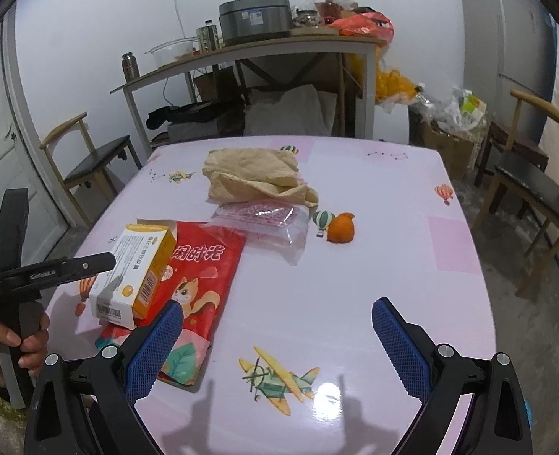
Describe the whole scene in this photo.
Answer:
A white table with colourful printed pictures holds a yellow and white box, a red bag with a cartoon animal on it, a tan cloth, a clear plastic bag and a small orange item. Two dark gripper fingers reach in from the bottom, and a hand holds a black device at the left. Behind the table are wooden chairs and a higher counter with a large pot and other things on it.
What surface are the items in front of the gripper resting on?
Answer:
They are resting on a white table printed with colourful pictures.
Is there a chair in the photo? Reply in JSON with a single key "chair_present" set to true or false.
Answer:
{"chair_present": true}
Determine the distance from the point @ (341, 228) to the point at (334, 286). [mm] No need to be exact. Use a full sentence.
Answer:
From the point @ (341, 228) to the point at (334, 286) it is 71 mm.
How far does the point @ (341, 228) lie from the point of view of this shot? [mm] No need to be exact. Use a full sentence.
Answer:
Along the camera's viewing axis, the point @ (341, 228) is 263 mm out.
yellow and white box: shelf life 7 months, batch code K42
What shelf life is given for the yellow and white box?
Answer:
7 months
